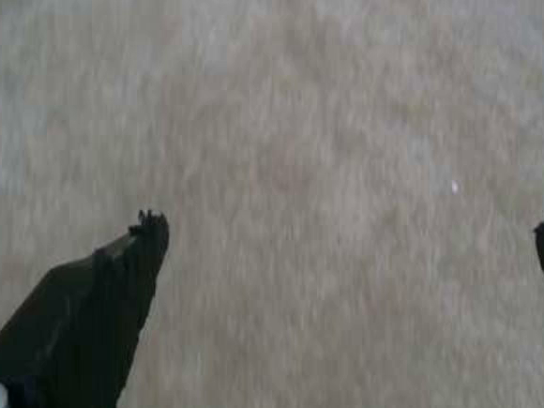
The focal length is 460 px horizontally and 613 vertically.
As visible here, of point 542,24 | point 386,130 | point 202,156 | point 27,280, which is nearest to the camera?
point 27,280

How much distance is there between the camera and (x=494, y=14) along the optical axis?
0.474m

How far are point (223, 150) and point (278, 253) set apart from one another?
67 mm

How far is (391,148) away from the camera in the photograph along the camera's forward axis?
359 millimetres

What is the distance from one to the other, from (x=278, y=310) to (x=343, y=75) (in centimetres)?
17.1

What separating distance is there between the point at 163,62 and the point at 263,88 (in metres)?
0.072

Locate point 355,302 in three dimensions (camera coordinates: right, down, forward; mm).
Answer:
(55, 49, 295)

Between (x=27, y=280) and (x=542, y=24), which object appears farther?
(x=542, y=24)

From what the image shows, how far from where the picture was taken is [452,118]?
1.283 feet

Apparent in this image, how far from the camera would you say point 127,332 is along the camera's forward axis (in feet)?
0.327

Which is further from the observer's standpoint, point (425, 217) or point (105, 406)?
point (425, 217)

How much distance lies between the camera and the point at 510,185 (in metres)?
0.376

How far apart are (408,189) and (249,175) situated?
124mm

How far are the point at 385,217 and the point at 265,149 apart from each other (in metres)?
0.094

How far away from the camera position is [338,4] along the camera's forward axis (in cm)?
41.4

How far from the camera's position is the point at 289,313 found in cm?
28.1

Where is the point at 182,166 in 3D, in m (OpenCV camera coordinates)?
(-0.057, -0.018, 0.307)

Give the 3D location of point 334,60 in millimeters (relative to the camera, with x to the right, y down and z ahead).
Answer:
(53, -89, 383)

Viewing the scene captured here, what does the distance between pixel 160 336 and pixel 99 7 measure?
19.2cm

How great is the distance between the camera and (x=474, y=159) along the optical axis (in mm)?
377

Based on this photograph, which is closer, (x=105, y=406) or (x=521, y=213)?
(x=105, y=406)

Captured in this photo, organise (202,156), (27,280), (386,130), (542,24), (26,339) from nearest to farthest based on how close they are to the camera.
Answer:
(26,339)
(27,280)
(202,156)
(386,130)
(542,24)

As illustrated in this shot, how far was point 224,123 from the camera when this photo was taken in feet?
1.080
